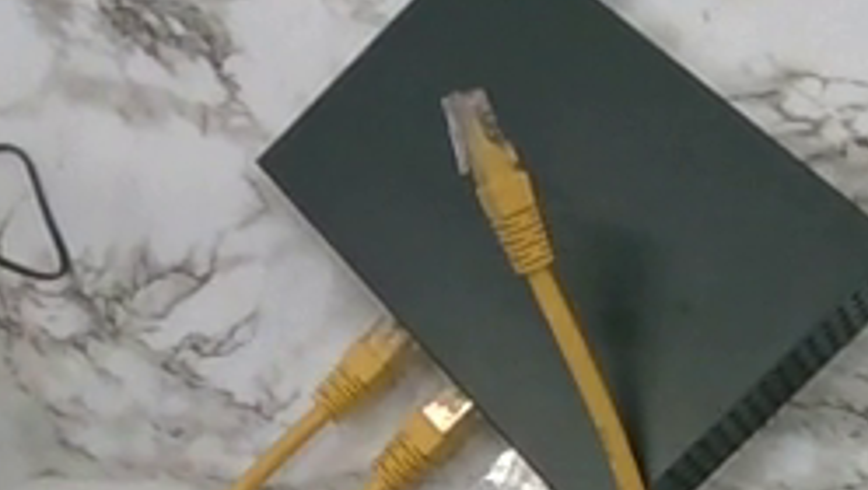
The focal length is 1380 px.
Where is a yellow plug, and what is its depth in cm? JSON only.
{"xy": [442, 421], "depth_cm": 36.4}
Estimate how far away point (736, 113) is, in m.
0.343
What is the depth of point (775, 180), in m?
0.333
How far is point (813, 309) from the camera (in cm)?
32.0
